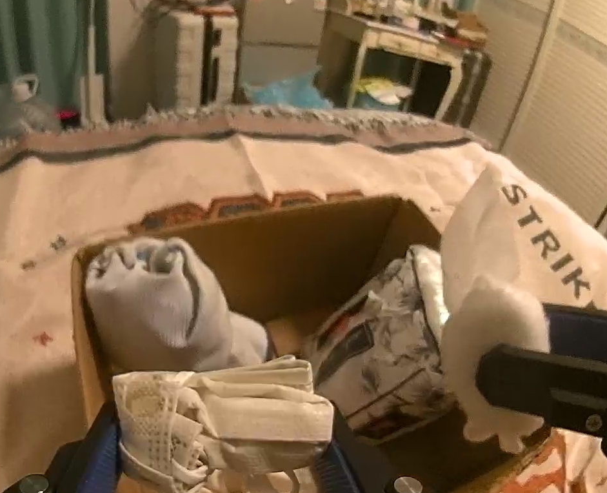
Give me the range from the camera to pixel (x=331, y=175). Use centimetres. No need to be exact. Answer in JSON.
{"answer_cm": 45}
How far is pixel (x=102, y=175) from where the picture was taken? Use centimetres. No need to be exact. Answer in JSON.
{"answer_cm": 36}
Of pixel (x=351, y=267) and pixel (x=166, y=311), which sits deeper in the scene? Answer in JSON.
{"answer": "pixel (x=351, y=267)"}
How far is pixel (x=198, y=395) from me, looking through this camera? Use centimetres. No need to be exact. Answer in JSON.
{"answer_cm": 9}
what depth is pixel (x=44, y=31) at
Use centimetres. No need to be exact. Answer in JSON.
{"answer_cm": 139}
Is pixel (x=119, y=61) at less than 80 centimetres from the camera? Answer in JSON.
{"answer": false}
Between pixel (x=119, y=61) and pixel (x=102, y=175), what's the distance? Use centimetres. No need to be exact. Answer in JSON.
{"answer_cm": 167}
